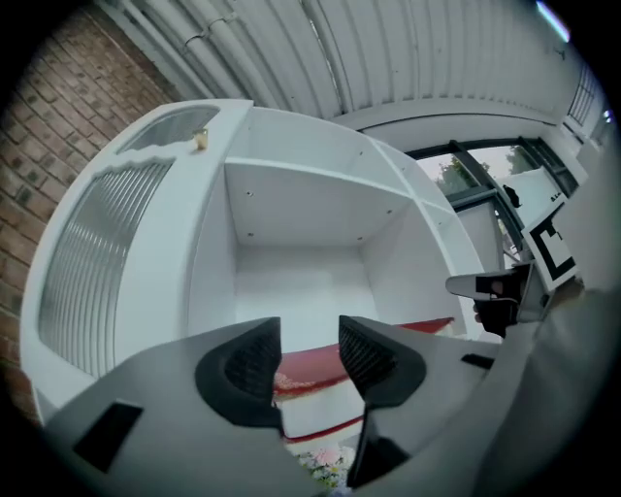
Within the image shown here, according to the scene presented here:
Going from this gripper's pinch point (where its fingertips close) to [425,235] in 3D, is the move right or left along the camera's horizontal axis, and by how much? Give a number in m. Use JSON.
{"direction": "right", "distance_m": 0.251}

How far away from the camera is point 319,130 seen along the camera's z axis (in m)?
0.427

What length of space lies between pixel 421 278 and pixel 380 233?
178mm

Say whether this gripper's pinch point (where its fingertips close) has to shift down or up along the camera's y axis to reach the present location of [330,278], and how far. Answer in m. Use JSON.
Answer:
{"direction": "down", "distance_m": 0.039}

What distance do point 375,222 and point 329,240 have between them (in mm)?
143

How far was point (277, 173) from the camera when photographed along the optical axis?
215mm

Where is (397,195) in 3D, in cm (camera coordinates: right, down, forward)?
(19.9, -11.9, 30.0)

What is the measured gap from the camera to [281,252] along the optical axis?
1.370 ft

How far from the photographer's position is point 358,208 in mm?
323

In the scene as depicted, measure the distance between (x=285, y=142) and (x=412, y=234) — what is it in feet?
1.590

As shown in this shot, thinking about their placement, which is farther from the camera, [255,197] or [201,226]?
[255,197]

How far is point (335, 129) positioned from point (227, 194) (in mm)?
449

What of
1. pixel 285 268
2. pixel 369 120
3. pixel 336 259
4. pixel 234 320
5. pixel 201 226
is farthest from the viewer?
pixel 369 120

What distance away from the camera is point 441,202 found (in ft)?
1.530

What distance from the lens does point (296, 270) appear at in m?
0.409

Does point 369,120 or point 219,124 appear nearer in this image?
point 219,124

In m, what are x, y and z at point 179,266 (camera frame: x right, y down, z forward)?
(-0.099, 0.015, 0.089)

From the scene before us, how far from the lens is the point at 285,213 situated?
300 mm

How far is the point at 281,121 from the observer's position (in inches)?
15.04

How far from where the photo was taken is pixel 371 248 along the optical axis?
0.461 metres

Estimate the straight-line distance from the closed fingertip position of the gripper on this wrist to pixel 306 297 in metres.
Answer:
0.285

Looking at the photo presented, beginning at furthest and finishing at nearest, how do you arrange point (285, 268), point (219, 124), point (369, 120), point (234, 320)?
point (369, 120) > point (285, 268) > point (234, 320) > point (219, 124)

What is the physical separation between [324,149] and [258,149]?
236mm

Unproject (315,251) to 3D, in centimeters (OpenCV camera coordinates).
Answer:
(1.5, 1.5, 45.3)

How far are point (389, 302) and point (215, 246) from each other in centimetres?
43.8

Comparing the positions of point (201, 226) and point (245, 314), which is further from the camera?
point (245, 314)

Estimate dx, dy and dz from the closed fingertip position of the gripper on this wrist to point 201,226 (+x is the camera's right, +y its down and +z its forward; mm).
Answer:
(-118, -74, 17)
